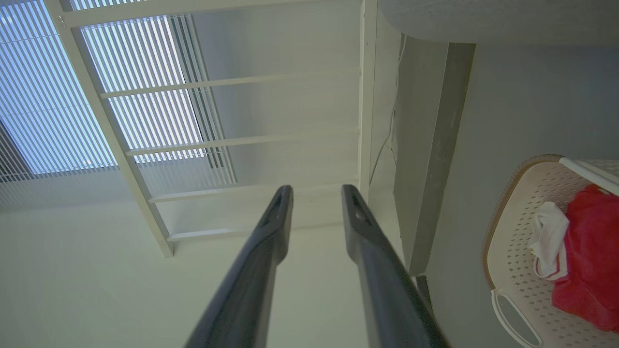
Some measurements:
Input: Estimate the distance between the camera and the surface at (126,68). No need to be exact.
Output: About 76 cm.
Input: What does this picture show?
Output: It shows a sideways view of a room with a slatted window, a white barred frame and a basket of red and white cloth, with two gripper fingers in the foreground.
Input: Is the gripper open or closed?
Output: The gripper is open, with a gap between its two fingers.
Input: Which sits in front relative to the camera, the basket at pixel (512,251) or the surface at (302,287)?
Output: The basket at pixel (512,251).
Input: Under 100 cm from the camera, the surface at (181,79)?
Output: Yes.
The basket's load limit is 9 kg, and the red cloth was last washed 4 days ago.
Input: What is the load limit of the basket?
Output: The basket's load limit is 9 kg.
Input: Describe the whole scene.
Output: The view is turned on its side and shows a room with pale walls, a window with vertical slats and a white frame with several bars. A light perforated basket holding red and white cloth sits on the right, on a grey surface. Two dark gripper fingers reach in from the bottom of the picture.
